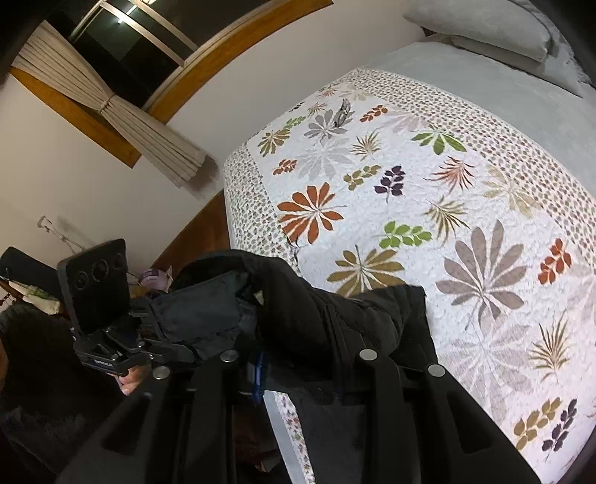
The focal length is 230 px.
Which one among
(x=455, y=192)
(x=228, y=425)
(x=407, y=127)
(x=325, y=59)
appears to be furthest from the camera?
(x=325, y=59)

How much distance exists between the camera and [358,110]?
0.590 m

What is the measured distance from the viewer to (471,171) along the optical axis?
34.4cm

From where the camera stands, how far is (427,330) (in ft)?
0.921

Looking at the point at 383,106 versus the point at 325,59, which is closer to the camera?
the point at 383,106

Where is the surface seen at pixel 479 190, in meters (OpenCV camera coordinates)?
(0.354, -0.124, 0.326)

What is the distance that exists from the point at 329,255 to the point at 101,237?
76.73 inches

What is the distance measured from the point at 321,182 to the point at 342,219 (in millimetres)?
129

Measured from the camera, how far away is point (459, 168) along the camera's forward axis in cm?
36.3

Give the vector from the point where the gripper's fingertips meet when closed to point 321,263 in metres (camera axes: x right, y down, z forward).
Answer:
(0.048, -0.019, 0.317)

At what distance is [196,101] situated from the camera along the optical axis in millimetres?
1040

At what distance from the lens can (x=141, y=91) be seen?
35.73 inches

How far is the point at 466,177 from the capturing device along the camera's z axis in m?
0.349

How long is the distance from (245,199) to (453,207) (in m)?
0.556

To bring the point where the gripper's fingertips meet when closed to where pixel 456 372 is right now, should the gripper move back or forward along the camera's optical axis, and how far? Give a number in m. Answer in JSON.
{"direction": "forward", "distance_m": 0.108}

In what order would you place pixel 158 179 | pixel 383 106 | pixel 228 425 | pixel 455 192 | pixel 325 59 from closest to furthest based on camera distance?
1. pixel 228 425
2. pixel 455 192
3. pixel 383 106
4. pixel 325 59
5. pixel 158 179

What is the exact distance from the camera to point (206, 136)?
1.224 m

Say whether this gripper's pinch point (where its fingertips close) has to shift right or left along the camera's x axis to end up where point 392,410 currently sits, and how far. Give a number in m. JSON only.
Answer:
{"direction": "right", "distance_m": 0.027}

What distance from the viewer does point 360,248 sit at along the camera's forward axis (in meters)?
0.421

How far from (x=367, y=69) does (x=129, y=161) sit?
59.00 inches

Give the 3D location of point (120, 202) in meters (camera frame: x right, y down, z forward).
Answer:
(-1.307, -0.381, 1.308)

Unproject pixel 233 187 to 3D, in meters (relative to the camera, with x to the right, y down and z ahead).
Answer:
(-0.222, -0.234, 0.764)

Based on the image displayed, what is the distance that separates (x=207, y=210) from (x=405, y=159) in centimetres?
154.8

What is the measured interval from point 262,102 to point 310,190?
1022 mm

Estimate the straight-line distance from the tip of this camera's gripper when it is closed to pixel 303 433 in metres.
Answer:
0.276

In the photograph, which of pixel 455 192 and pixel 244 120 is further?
pixel 244 120

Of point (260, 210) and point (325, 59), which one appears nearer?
point (260, 210)
